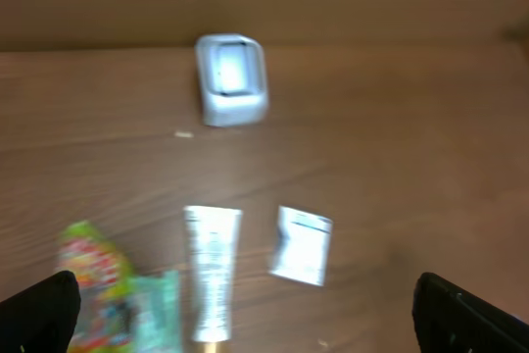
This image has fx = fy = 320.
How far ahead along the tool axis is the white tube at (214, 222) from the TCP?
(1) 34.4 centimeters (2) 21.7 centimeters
1

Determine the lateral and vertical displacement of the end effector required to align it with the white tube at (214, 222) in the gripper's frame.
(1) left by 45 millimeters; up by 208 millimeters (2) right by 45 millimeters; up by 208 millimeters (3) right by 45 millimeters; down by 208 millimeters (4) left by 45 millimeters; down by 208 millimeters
4

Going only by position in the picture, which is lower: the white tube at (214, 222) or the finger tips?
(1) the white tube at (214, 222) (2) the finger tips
2

